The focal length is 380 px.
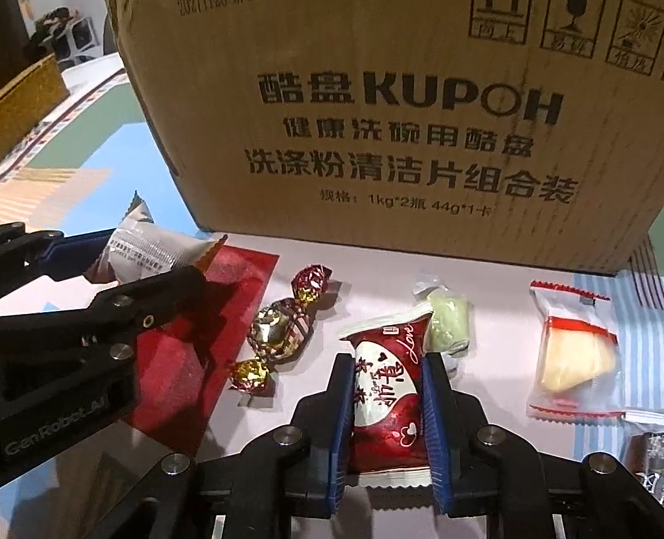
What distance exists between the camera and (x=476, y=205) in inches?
5.45

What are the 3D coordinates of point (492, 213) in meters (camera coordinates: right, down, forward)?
(0.064, -0.022, 0.139)

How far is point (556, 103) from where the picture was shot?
0.304 feet

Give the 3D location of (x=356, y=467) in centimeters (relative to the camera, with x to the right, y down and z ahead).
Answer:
(0.5, 5.4, 9.3)

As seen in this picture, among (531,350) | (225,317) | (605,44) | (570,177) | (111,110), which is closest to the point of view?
(605,44)

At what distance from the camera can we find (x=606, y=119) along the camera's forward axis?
8.9 centimetres

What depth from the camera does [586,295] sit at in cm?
14.1

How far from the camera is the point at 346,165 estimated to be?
0.140 meters

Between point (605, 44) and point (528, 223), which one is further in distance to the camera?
point (528, 223)

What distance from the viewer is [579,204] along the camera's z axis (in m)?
0.121

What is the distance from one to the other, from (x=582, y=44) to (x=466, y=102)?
0.138ft

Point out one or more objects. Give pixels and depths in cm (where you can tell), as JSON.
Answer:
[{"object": "pale green candy", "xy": [449, 322], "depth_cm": 14.1}, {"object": "yellow cake packet", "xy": [574, 355], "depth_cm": 12.1}, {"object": "tall open cardboard box", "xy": [413, 87], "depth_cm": 10.5}, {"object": "dark packet", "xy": [656, 453], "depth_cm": 8.4}, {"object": "woven basket", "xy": [4, 124]}]

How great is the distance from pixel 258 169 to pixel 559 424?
160mm

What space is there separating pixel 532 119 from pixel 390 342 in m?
0.084

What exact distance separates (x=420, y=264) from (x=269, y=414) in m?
0.094

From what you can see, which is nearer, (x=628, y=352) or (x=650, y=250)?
(x=628, y=352)

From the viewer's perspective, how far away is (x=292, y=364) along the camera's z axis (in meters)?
0.151

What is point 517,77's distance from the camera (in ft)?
0.298
